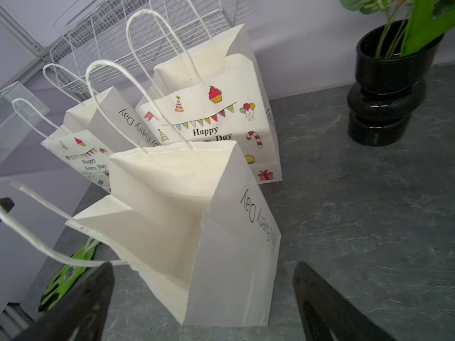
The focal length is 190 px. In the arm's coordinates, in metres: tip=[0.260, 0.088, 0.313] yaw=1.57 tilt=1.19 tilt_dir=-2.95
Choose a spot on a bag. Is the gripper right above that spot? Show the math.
Bag: at (221, 256)
Spot straight below the gripper: (287, 315)
Gap right in the image ≈ -0.018 m
Gap up in the image ≈ 0.029 m
Image right, in the arm's axes = (cos(yaw), sin(yaw)) = (cos(1.57), sin(1.57)) = (0.001, 1.000)
Image up, in the arm's axes = (-sin(yaw), cos(yaw)) = (-1.000, 0.001)
Move = gap right · image right + gap up · image up = -0.018 · (0.001, 1.000) + 0.029 · (-1.000, 0.001) = (-0.029, -0.018) m
New position = tip + move = (0.260, 0.088) + (-0.029, -0.018) = (0.231, 0.070) m
Length of the move = √((-0.029)² + (-0.018)²) = 0.034 m
Lined up (within 0.02 m)? 0.034 ≥ 0.02, so no
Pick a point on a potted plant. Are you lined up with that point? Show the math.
Potted plant: at (385, 89)
Spot straight below the gripper: (287, 315)
Gap right in the image ≈ 0.231 m
Gap up in the image ≈ 0.256 m
Image right, in the arm's axes = (cos(yaw), sin(yaw)) = (cos(1.57), sin(1.57)) = (0.001, 1.000)
Image up, in the arm's axes = (-sin(yaw), cos(yaw)) = (-1.000, 0.001)
Move = gap right · image right + gap up · image up = 0.231 · (0.001, 1.000) + 0.256 · (-1.000, 0.001) = (-0.256, 0.231) m
New position = tip + move = (0.260, 0.088) + (-0.256, 0.231) = (0.004, 0.319) m
Length of the move = √((-0.256)² + 0.231²) = 0.345 m
Lined up (within 0.02 m)? 0.345 ≥ 0.02, so no
